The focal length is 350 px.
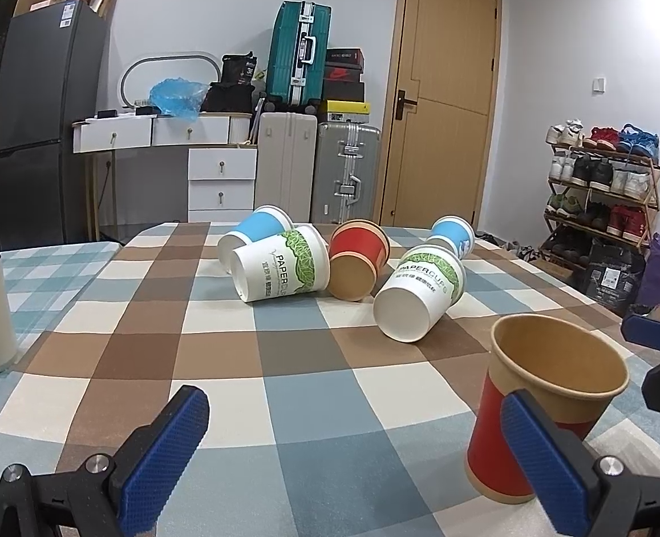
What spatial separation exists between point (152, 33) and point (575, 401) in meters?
3.031

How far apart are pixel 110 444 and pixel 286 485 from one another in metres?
0.115

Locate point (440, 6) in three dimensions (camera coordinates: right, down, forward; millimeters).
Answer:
(974, -2512, 2529)

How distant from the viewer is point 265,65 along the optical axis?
7.241 ft

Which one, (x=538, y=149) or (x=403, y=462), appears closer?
(x=403, y=462)

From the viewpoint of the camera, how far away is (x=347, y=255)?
388mm

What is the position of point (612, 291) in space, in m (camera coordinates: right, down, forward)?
(1.460, 0.094, 1.384)

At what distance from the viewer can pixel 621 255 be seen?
1428 mm

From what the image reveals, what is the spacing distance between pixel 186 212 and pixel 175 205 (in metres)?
0.113

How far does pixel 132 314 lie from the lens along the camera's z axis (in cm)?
32.2

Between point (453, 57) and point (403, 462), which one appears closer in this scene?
point (403, 462)

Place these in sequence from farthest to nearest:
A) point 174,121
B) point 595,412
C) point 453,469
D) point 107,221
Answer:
point 107,221, point 174,121, point 453,469, point 595,412

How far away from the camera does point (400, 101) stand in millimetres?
2747

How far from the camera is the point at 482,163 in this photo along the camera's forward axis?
121.59 inches

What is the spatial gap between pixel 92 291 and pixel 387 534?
0.409 meters

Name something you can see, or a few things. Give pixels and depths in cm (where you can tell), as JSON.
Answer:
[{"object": "wooden door", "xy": [443, 89], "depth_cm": 279.4}, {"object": "dark refrigerator", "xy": [44, 129]}]

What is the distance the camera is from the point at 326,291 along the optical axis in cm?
41.9

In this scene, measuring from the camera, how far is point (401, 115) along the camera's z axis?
278.2 centimetres
